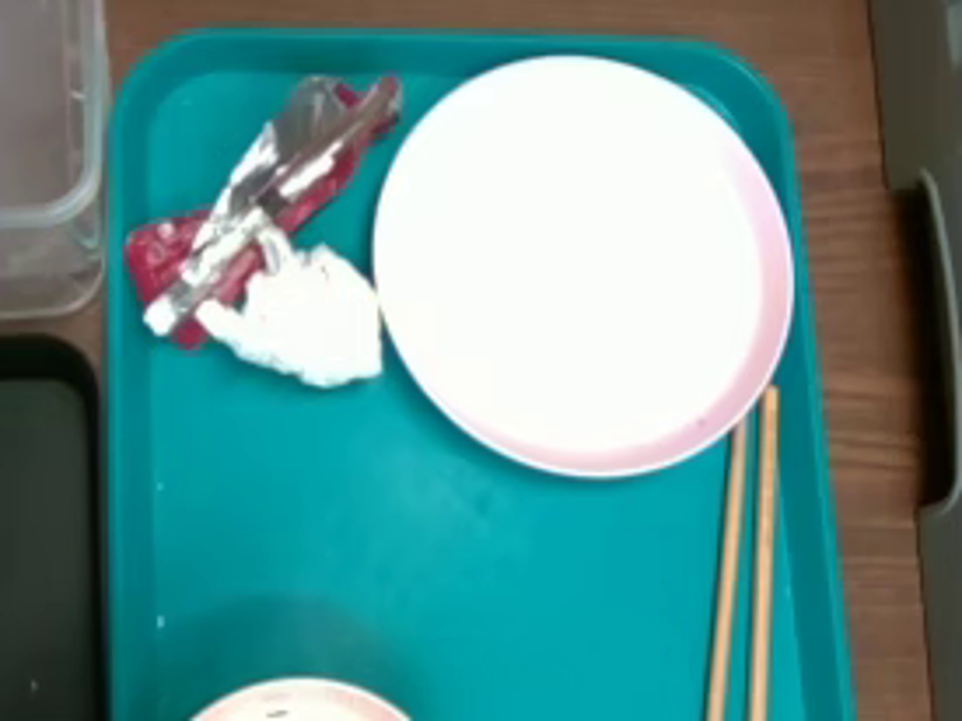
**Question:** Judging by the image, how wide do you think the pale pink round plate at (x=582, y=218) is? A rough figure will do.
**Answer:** About 185mm.

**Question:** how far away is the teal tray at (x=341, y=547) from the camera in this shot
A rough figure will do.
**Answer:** About 472mm.

